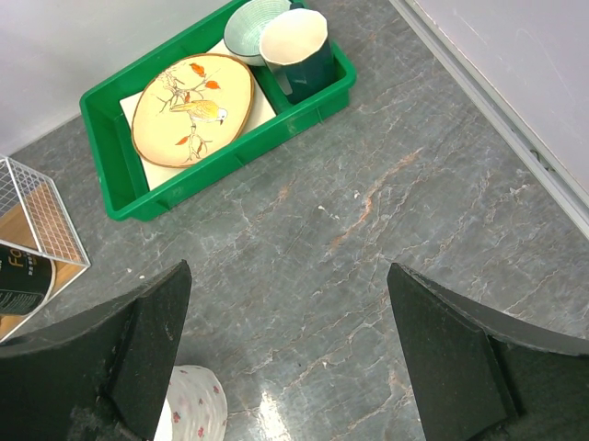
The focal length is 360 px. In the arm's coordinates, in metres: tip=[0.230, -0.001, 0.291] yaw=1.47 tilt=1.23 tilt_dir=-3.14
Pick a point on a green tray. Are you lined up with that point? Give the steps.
Green tray: at (115, 186)
Going straight down, the gripper lands at: (361, 321)
Gap right in the picture ≈ -0.328 m
Gap up in the picture ≈ 0.191 m
Picture right, in the arm's axes = (cos(yaw), sin(yaw)) = (cos(1.47), sin(1.47)) = (0.101, 0.995)
Picture up, in the arm's axes = (-sin(yaw), cos(yaw)) = (-0.995, 0.101)
Move = gap right * picture right + gap up * picture up = -0.328 * (0.101, 0.995) + 0.191 * (-0.995, 0.101) = (-0.223, -0.307) m
Goal = tip + move = (0.230, -0.001) + (-0.223, -0.307) = (0.007, -0.308) m
Distance to move = sqrt((-0.223)^2 + (-0.307)^2) = 0.379 m
Lined up (within 0.02 m)? 0.379 >= 0.02, so no
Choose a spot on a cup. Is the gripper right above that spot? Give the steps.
Cup: at (295, 48)
Going straight down, the gripper lands at: (361, 321)
Gap right in the picture ≈ -0.042 m
Gap up in the picture ≈ 0.297 m
Picture right, in the arm's axes = (cos(yaw), sin(yaw)) = (cos(1.47), sin(1.47)) = (0.101, 0.995)
Picture up, in the arm's axes = (-sin(yaw), cos(yaw)) = (-0.995, 0.101)
Move = gap right * picture right + gap up * picture up = -0.042 * (0.101, 0.995) + 0.297 * (-0.995, 0.101) = (-0.300, -0.012) m
Goal = tip + move = (0.230, -0.001) + (-0.300, -0.012) = (-0.070, -0.013) m
Distance to move = sqrt((-0.300)^2 + (-0.012)^2) = 0.300 m
Lined up (within 0.02 m)? 0.300 >= 0.02, so no
